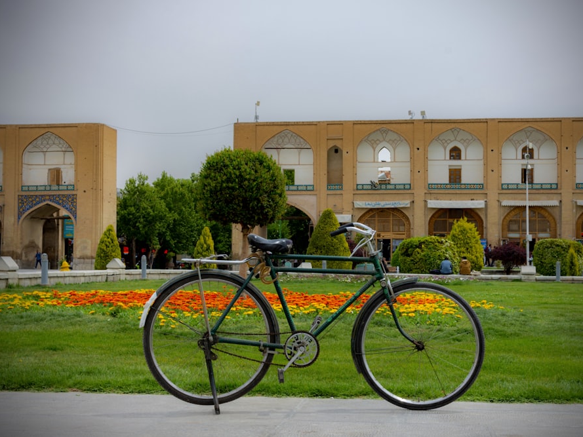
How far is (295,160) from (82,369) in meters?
31.8

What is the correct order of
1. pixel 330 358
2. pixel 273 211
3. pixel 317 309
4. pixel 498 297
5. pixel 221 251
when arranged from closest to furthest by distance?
1. pixel 330 358
2. pixel 317 309
3. pixel 498 297
4. pixel 273 211
5. pixel 221 251

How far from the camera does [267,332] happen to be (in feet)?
11.4

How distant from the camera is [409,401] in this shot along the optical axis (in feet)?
10.9

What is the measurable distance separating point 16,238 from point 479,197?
25.8 meters

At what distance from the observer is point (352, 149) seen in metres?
35.0

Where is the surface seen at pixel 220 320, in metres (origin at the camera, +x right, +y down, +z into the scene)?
(-0.40, 0.57, 3.50)

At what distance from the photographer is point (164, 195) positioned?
40.3m

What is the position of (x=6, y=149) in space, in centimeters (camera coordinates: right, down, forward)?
(-1593, -388, 3513)

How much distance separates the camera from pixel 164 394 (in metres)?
3.68

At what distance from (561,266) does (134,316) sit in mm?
14376

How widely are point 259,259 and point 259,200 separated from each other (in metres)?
12.3

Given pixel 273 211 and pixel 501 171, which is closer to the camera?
pixel 273 211

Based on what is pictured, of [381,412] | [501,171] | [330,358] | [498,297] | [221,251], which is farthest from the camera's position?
[221,251]

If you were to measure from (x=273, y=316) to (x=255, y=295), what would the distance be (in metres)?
0.16

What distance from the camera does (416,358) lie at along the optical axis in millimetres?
3606

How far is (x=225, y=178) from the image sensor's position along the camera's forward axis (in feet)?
51.5

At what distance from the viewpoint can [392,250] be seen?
34979mm

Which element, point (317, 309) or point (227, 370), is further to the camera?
point (317, 309)

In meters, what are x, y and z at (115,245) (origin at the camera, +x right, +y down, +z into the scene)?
(-6.57, 1.01, 23.43)

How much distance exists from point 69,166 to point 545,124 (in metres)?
26.7

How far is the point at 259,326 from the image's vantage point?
3.67 m

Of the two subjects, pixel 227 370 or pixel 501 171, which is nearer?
pixel 227 370
